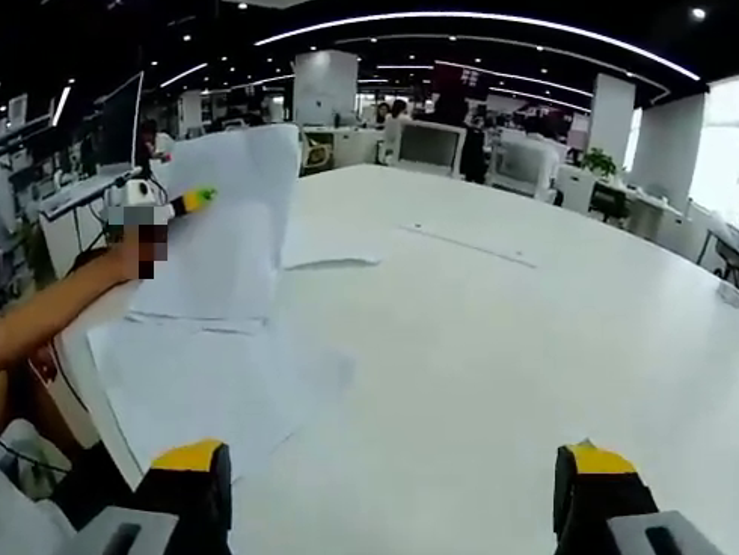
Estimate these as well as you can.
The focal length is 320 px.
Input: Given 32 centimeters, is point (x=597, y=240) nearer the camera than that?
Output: no
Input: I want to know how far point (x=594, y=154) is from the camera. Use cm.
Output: Point (x=594, y=154) sits about 263.7 centimeters away.
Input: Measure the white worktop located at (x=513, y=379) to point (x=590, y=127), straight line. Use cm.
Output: roughly 584.3 centimeters
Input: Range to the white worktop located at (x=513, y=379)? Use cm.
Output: Around 26.9 centimeters.
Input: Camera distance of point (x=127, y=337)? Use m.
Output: I'd say 0.299 meters.
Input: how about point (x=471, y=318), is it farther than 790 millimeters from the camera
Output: no
